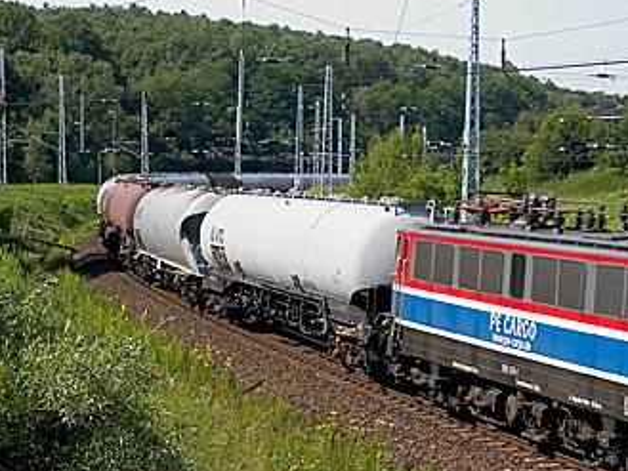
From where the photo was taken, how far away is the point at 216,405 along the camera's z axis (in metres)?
24.3

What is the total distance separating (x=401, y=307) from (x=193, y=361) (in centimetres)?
425

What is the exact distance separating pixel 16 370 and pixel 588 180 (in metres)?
46.7

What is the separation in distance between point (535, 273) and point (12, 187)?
57.8 meters

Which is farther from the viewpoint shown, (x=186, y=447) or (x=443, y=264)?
(x=443, y=264)

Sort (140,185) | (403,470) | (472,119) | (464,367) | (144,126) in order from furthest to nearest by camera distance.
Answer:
(144,126)
(140,185)
(472,119)
(464,367)
(403,470)

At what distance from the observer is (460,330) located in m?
24.2

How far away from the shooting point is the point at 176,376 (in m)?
26.6

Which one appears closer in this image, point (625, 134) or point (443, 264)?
point (443, 264)

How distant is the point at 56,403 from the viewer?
10761 millimetres

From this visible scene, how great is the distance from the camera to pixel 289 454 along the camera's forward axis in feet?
66.5

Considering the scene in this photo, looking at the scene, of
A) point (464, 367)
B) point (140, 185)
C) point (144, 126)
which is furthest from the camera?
point (144, 126)

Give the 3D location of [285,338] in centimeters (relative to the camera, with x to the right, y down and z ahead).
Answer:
(-67, 242, 3524)

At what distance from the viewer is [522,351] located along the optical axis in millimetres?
22019

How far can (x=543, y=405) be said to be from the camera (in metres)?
21.8

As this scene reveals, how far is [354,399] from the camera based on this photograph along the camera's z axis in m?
26.1

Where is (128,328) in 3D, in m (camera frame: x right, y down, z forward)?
(-3.80, 1.93, 31.15)

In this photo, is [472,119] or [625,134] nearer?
[472,119]

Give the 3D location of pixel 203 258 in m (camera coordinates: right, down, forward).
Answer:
(-2.85, 0.60, 39.04)

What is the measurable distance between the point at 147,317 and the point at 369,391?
10827 millimetres

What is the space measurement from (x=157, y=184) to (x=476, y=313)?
27329 millimetres

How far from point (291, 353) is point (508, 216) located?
25.9 feet

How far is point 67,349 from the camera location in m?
11.2
